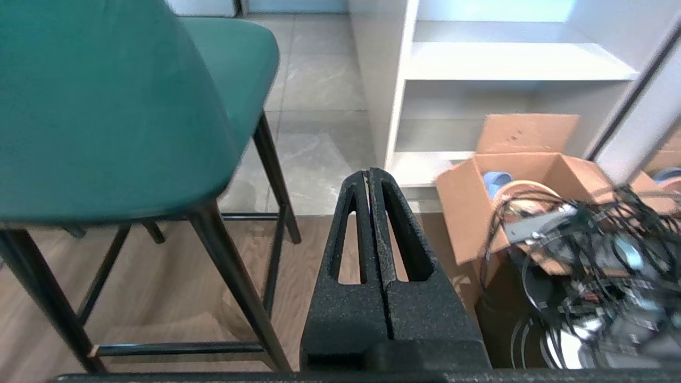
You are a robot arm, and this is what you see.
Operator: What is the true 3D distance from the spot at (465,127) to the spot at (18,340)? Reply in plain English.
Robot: distance from the spot at (465,127) to the spot at (18,340) is roughly 140.6 centimeters
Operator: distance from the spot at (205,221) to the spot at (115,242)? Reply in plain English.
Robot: The segment joining the spot at (205,221) and the spot at (115,242) has a length of 46.7 centimeters.
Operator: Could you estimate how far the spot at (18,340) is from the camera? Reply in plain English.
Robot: The z-distance from the camera to the spot at (18,340) is 79.2 centimeters.
